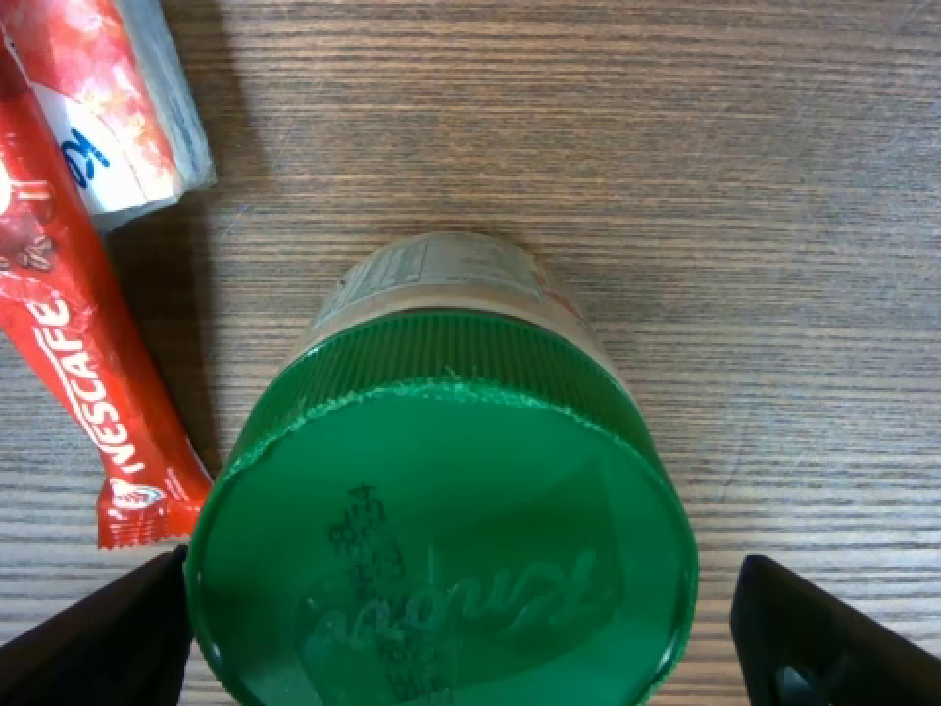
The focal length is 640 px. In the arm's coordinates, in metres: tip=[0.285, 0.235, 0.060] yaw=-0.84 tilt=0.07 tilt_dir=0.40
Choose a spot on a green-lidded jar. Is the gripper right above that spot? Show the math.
Green-lidded jar: at (442, 559)
Where the gripper would land: (462, 585)
Offset right in the picture ≈ -0.002 m
Offset up in the picture ≈ 0.014 m
Picture right, in the arm's axes = (cos(yaw), sin(yaw)) = (cos(-0.84), sin(-0.84)) = (0.667, -0.745)
Picture up, in the arm's axes = (-sin(yaw), cos(yaw)) = (0.745, 0.667)
Move = offset right * picture right + offset up * picture up = -0.002 * (0.667, -0.745) + 0.014 * (0.745, 0.667) = (0.009, 0.011) m
Target = tip + move = (0.285, 0.235) + (0.009, 0.011) = (0.294, 0.246) m
Length of the move = sqrt(0.009^2 + 0.011^2) = 0.014 m
Lined up (within 0.02 m)? 0.014 < 0.02, so yes
